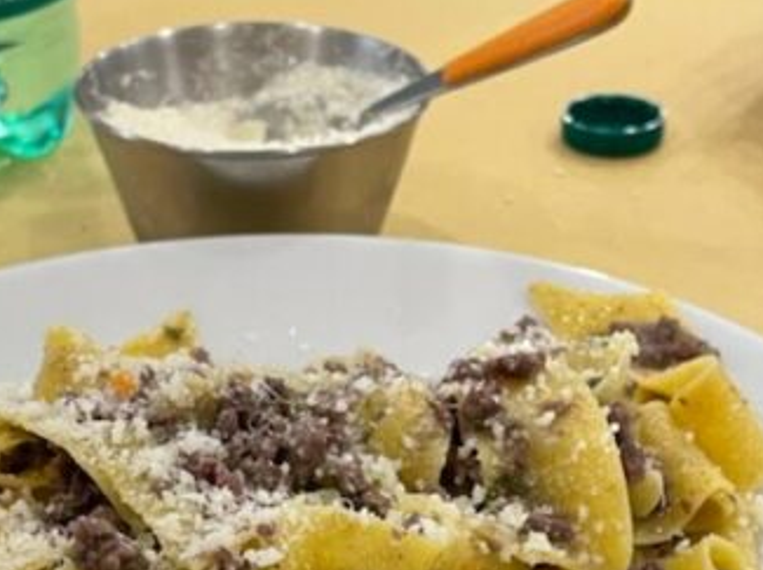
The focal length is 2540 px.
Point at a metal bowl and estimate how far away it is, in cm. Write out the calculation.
Position in the image: (250, 167)
Edge pixels: (85, 113), (409, 144)
Size in the image = √((409 - 85)² + (144 - 113)²) = 325 px
Actual size ≈ 7.9 cm
Distance from the camera = focal length × actual size / size in the image = 2540 × 7.9 / 325 = 61.7 cm
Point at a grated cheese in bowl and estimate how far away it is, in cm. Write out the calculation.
Position in the image: (257, 113)
Edge pixels: (113, 132), (386, 87)
Size in the image = √((386 - 113)² + (132 - 87)²) = 277 px
Actual size ≈ 7.0 cm
Distance from the camera = focal length × actual size / size in the image = 2540 × 7.0 / 277 = 64.2 cm
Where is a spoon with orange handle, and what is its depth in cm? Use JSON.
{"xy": [510, 50], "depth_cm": 63.9}
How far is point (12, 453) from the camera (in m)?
0.498
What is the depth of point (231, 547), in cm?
45.8
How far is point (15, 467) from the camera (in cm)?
49.8
